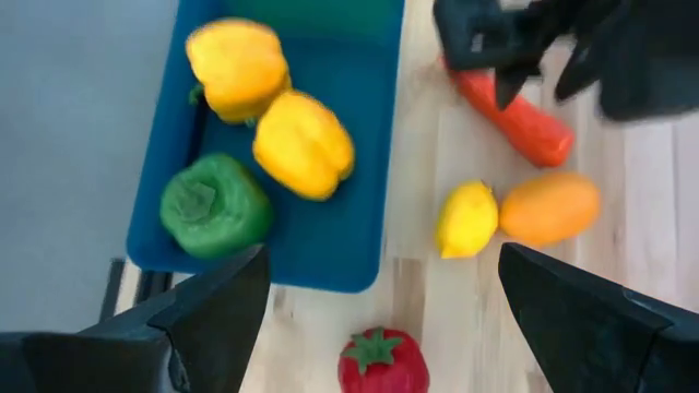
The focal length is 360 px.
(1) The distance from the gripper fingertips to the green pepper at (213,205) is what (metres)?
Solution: 0.178 metres
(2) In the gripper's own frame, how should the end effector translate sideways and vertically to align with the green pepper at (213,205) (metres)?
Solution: 0.109 metres left and 0.033 metres down
